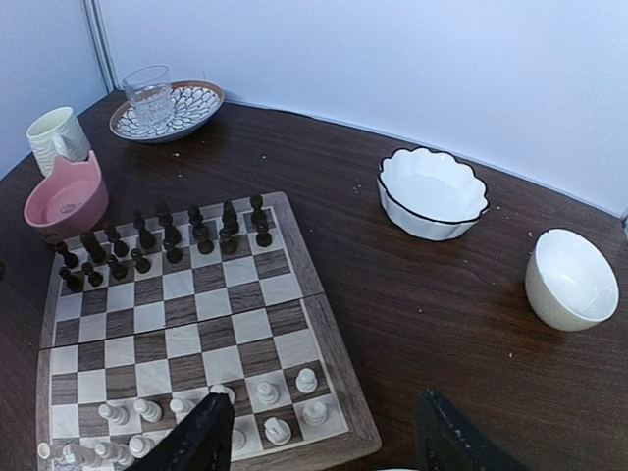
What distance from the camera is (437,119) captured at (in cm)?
50.0

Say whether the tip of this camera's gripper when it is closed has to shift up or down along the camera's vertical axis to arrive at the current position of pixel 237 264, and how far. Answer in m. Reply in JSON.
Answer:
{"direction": "up", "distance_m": 0.024}

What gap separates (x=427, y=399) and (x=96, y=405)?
0.862ft

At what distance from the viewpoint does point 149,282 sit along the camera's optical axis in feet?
0.956

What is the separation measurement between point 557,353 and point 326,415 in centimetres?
25.7

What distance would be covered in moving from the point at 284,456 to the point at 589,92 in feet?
1.942

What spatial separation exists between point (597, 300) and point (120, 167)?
26.02 inches

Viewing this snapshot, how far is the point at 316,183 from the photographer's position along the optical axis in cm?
43.2

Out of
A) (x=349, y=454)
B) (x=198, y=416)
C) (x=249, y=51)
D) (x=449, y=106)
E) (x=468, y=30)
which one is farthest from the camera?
(x=249, y=51)

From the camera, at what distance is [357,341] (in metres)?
0.291

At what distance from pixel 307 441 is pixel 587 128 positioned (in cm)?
57.0

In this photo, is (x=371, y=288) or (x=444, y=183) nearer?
(x=371, y=288)

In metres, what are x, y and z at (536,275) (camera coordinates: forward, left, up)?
(0.278, -0.213, -0.042)

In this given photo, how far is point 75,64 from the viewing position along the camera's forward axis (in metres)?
0.560

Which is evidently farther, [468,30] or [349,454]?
[468,30]

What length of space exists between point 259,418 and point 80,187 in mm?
410

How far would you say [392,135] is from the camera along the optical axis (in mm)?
537

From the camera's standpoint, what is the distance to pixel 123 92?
641 millimetres

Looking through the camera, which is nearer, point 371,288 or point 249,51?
point 371,288

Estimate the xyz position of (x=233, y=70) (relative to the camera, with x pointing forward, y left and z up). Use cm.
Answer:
(56.3, 16.2, 30.6)

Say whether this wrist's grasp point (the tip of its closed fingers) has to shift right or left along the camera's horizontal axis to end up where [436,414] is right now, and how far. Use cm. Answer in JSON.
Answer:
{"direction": "right", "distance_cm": 3.1}

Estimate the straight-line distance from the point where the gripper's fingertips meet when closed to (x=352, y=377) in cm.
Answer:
16.5

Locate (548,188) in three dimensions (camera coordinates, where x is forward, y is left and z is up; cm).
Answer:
(46.8, -38.6, 7.4)

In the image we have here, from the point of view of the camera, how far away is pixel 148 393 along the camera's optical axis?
0.222 meters

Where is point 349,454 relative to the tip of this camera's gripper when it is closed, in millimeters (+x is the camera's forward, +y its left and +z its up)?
(111, -21, -106)

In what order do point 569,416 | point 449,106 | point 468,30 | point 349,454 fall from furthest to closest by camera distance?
point 449,106
point 468,30
point 569,416
point 349,454

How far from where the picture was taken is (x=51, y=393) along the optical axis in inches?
8.02
